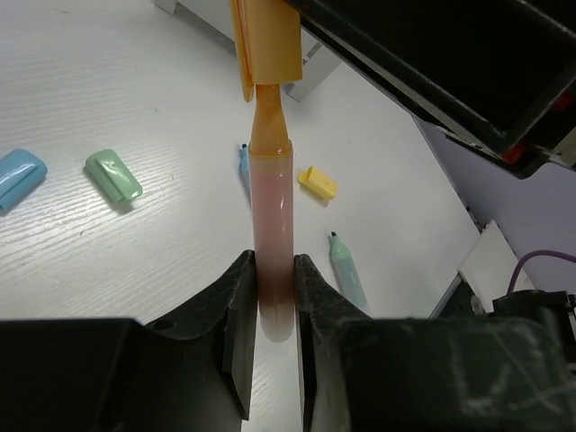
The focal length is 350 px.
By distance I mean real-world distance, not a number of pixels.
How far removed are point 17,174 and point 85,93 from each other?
94mm

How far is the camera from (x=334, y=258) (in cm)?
37.4

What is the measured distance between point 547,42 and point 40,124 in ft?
0.983

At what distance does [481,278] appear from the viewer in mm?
547

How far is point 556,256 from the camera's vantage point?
1.962 feet

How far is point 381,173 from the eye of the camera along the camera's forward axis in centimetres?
48.7

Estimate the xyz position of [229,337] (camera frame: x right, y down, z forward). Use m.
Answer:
(-0.011, 0.020, 0.062)

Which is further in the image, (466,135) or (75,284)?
(75,284)

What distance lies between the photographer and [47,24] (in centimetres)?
28.2

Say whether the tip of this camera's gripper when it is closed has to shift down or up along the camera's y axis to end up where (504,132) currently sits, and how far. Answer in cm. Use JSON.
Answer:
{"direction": "up", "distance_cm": 3.5}

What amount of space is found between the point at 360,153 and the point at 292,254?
1.228ft

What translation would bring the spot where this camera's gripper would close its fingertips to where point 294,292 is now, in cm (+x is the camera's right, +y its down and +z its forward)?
(0.7, 0.4, -5.2)

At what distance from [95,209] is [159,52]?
17.4 cm

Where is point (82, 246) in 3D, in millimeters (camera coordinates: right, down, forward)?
(-146, 18, 244)

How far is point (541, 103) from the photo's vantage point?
72 mm

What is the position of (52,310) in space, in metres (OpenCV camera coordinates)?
(-0.152, 0.057, 0.223)

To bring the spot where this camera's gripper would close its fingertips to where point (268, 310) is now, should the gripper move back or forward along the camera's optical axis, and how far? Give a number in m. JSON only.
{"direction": "back", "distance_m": 0.018}

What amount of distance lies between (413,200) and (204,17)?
357mm

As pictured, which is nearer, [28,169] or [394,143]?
[28,169]

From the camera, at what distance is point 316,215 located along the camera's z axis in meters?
0.388

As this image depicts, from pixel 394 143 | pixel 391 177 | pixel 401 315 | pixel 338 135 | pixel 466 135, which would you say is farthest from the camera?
pixel 394 143

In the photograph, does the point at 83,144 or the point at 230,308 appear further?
the point at 83,144

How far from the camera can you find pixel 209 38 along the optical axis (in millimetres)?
381

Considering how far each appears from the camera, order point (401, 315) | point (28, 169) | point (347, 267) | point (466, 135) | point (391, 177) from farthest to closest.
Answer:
point (391, 177), point (401, 315), point (347, 267), point (28, 169), point (466, 135)

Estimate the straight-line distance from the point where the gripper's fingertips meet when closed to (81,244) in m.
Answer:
0.170

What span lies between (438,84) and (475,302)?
0.511 m

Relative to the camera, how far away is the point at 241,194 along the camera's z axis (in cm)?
33.8
